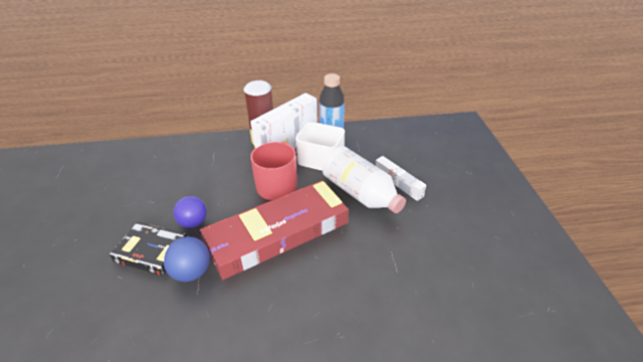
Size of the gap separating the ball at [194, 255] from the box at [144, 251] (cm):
0.8 cm
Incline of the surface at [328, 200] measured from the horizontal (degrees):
0 degrees
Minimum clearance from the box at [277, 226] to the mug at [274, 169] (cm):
2.4 cm
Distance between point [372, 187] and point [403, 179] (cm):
9.1 cm
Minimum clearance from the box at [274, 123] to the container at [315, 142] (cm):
1.4 cm
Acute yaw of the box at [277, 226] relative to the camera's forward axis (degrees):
60 degrees
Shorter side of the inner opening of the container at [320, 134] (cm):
6.6 cm
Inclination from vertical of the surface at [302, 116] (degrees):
0 degrees
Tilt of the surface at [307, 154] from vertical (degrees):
0 degrees
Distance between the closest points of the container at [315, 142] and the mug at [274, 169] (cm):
1.9 cm
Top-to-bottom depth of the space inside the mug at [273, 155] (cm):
7.2 cm
